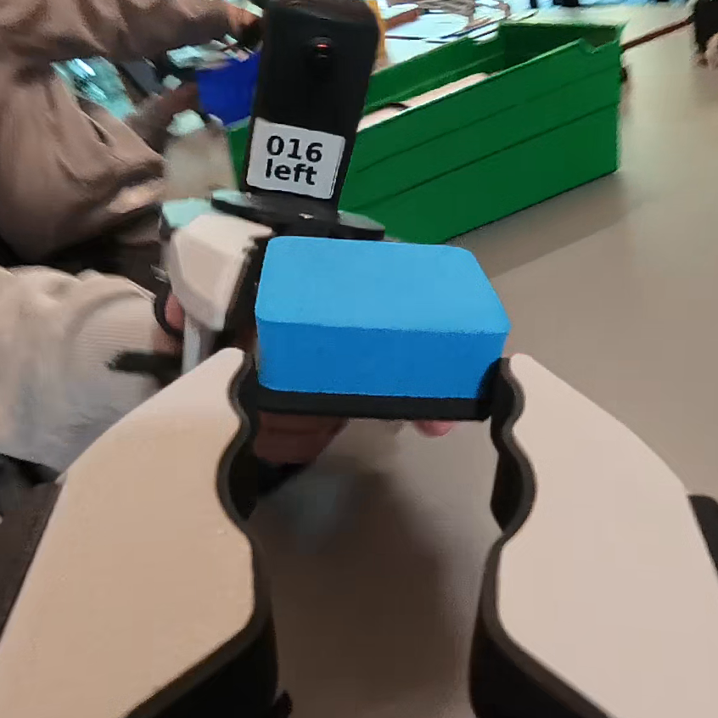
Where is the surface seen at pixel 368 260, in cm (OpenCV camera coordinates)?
(0.2, -2.0, 15.0)

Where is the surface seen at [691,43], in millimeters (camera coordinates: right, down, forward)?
(376, -351, 784)

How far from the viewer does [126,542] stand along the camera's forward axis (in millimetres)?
83

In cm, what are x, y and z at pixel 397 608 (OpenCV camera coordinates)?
(1.4, 9.3, 24.4)

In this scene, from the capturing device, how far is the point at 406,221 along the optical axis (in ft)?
1.653

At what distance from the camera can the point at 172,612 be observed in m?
0.074

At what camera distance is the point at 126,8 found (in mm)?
1145

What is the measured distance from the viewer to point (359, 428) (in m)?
0.351

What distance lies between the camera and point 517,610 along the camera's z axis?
7.4cm

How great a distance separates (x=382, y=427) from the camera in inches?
13.56

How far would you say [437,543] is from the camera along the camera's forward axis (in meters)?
0.265

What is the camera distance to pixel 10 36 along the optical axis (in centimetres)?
105.2
